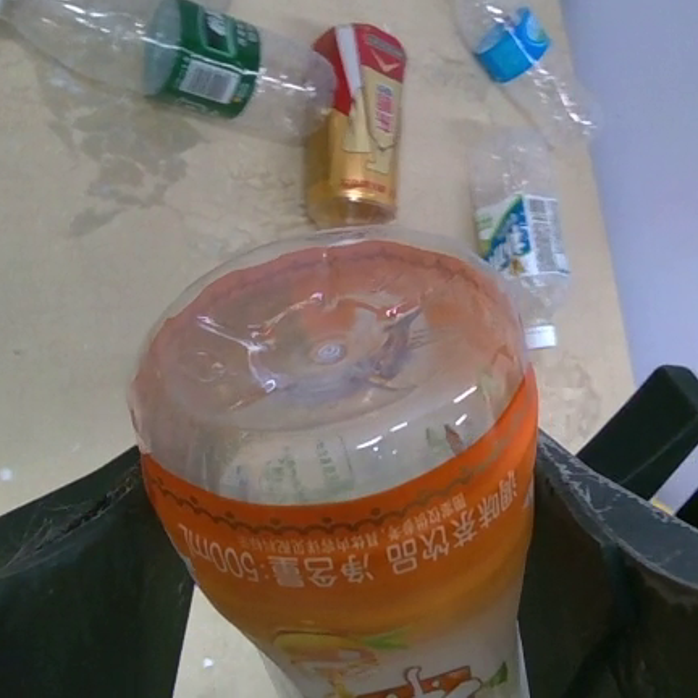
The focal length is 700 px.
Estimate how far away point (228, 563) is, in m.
0.092
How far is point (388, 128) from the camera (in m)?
0.504
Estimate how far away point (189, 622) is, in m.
0.417
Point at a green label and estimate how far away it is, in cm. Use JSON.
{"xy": [217, 50], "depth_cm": 42.4}
